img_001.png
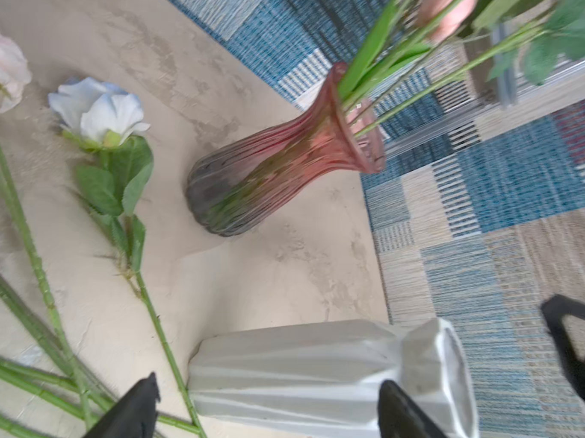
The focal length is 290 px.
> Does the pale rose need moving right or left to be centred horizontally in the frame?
right
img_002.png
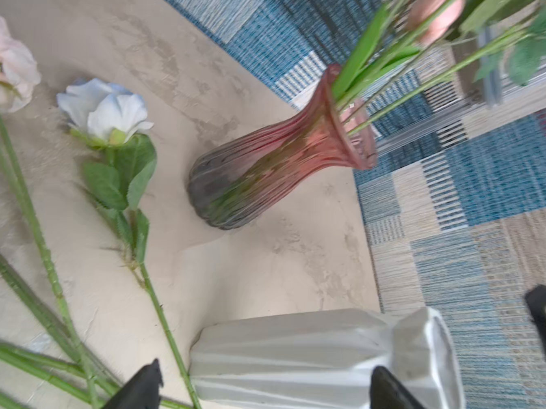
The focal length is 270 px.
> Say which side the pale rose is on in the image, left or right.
left
